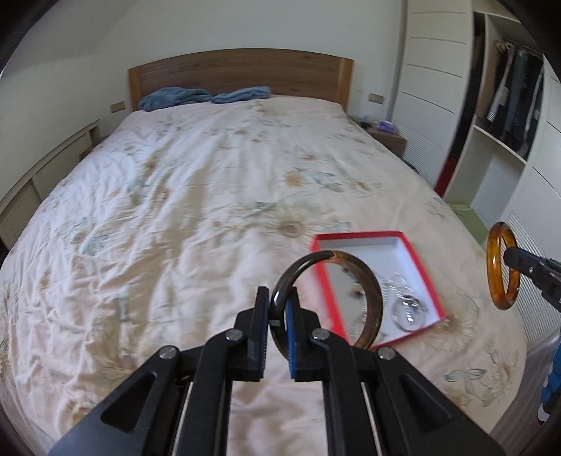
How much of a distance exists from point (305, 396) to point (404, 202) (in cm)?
53.3

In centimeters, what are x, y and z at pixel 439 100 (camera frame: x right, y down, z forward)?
(118.9, -99.7, 100.2)

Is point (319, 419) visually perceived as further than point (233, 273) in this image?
No

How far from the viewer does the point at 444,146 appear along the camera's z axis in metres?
1.100

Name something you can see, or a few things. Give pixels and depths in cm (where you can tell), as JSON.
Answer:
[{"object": "wooden headboard", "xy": [238, 72], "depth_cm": 128.6}, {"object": "floral quilt", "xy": [196, 196], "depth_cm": 48.8}, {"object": "dark brown bangle", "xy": [372, 284]}, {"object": "red box", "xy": [354, 237], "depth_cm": 38.7}]

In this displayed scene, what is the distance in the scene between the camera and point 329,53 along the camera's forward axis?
1.241 metres

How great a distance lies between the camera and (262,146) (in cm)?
74.3

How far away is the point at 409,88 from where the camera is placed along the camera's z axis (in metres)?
1.269

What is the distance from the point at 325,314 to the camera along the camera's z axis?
0.309 metres

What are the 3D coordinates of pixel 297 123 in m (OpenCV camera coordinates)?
(0.105, -0.596, 1.035)

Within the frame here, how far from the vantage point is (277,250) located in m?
0.392

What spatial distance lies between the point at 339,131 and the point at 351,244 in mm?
882

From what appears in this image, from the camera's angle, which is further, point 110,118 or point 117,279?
point 110,118

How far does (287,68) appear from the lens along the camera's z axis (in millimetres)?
1313

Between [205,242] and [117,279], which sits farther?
[205,242]

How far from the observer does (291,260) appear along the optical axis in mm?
382

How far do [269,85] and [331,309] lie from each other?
1698 millimetres

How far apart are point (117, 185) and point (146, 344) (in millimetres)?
551
